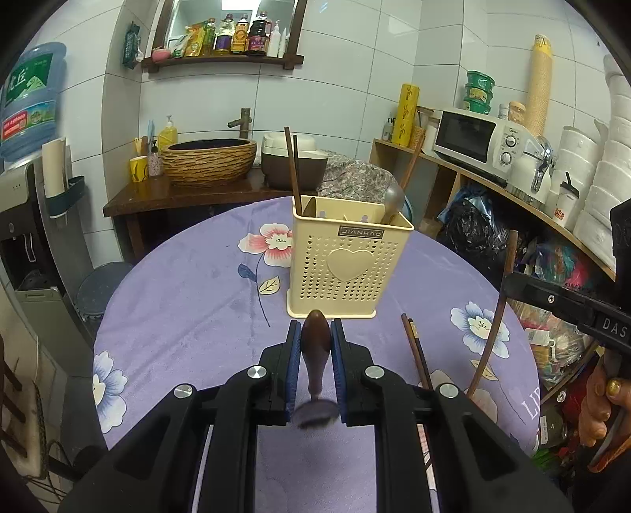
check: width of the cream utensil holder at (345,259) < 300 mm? Yep.
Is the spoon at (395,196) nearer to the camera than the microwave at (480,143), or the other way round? The spoon.
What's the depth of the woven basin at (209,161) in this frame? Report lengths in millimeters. 679 mm.
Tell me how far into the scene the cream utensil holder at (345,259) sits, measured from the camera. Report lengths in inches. 11.1 in.
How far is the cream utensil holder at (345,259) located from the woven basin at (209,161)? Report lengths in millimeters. 640 mm.
